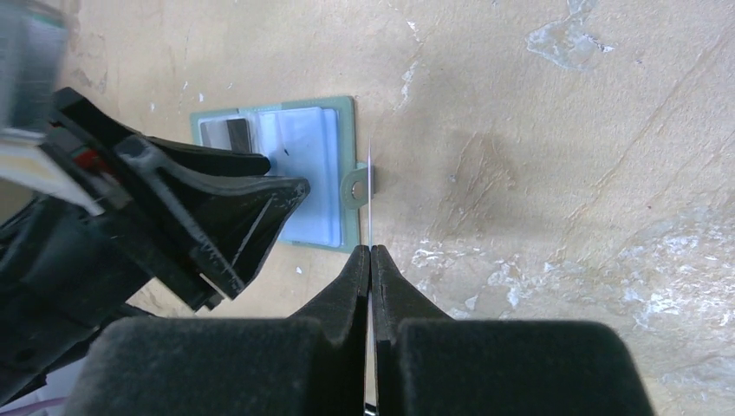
Input: what's the real distance the surface at (381, 22) to the surface at (203, 164)
a) 0.093 metres
b) 0.136 metres
Output: b
Input: Report the depth value at the surface at (460, 215).
a) 0.219 metres
b) 0.028 metres
c) 0.110 metres
d) 0.056 metres
Output: a
Input: How far back from the lens is the surface at (203, 164)?
a) 0.227 metres
b) 0.131 metres
c) 0.076 metres
Output: a
Input: Please tell me the depth of the surface at (121, 202) as seen from the camera.
a) 0.249 metres
b) 0.436 metres
c) 0.142 metres
Output: c
